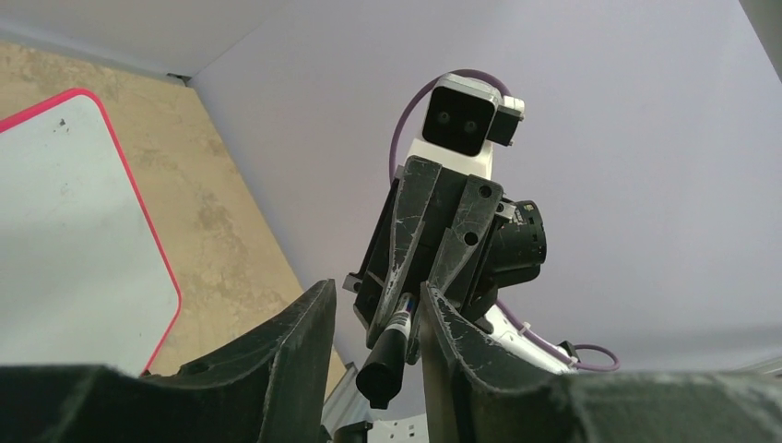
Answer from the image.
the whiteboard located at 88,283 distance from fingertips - 35.9 centimeters
